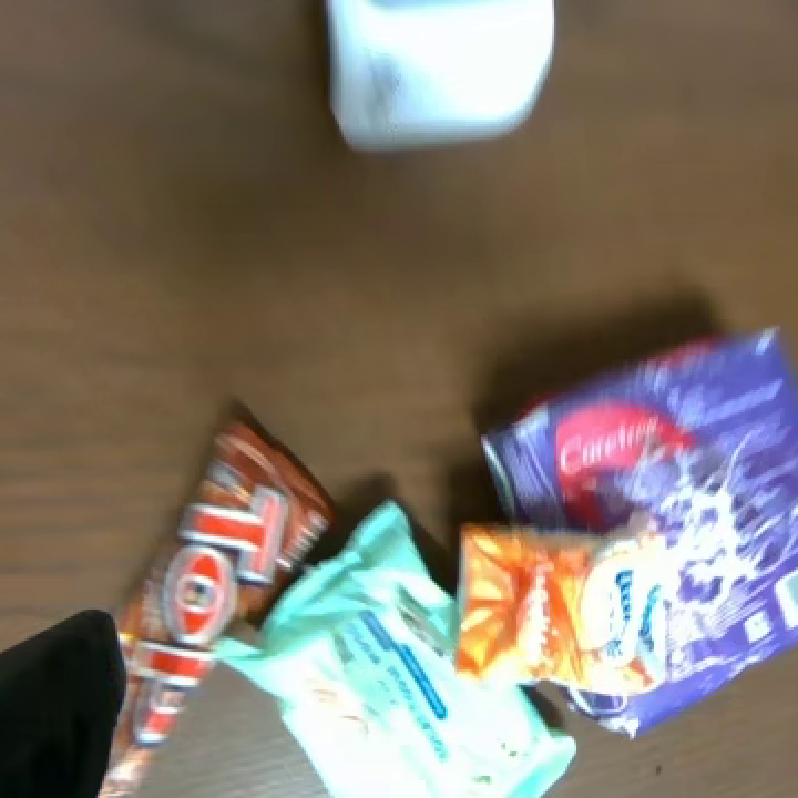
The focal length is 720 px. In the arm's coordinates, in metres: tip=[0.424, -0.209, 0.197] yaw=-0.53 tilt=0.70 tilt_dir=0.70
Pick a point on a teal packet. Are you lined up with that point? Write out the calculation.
Teal packet: at (408, 730)
Spot straight below the gripper: (334, 583)
Offset right in the picture ≈ 0.028 m
Offset up in the picture ≈ -0.051 m
Picture right, in the arm's axes = (cos(yaw), sin(yaw)) = (cos(-0.53), sin(-0.53)) = (0.863, -0.506)
Picture up, in the arm's axes = (-sin(yaw), cos(yaw)) = (0.506, 0.863)
Move = offset right * picture right + offset up * picture up = 0.028 * (0.863, -0.506) + (-0.051) * (0.506, 0.863) = (-0.002, -0.058) m
Target = tip + move = (0.424, -0.209) + (-0.002, -0.058) = (0.422, -0.267) m
Distance to move = sqrt((-0.002)^2 + (-0.058)^2) = 0.058 m
Lined up (within 0.02 m)? 0.058 >= 0.02, so no
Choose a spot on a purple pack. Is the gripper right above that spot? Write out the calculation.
Purple pack: at (674, 442)
Spot straight below the gripper: (334, 583)
Offset right in the picture ≈ 0.119 m
Offset up in the picture ≈ 0.051 m
Picture right, in the arm's axes = (cos(yaw), sin(yaw)) = (cos(-0.53), sin(-0.53)) = (0.863, -0.506)
Picture up, in the arm's axes = (-sin(yaw), cos(yaw)) = (0.506, 0.863)
Move = offset right * picture right + offset up * picture up = 0.119 * (0.863, -0.506) + 0.051 * (0.506, 0.863) = (0.129, -0.016) m
Target = tip + move = (0.424, -0.209) + (0.129, -0.016) = (0.553, -0.225) m
Distance to move = sqrt(0.129^2 + (-0.016)^2) = 0.130 m
Lined up (within 0.02 m)? 0.130 >= 0.02, so no
